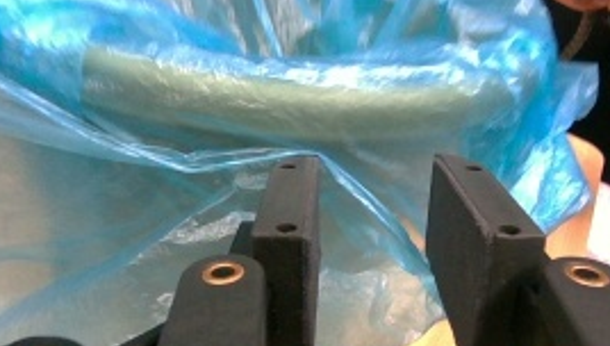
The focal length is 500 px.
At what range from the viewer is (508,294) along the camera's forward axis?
3.01 inches

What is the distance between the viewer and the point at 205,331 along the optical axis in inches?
2.37

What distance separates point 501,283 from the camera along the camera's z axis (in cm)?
7.6

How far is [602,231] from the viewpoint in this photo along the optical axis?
1.36 m

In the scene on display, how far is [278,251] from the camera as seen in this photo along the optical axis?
0.08m

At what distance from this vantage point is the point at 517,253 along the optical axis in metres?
0.07

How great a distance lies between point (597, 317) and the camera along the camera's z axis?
0.197 ft

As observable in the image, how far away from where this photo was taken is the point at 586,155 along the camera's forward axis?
51.0 cm

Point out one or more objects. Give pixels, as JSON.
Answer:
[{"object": "bag", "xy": [130, 135]}]
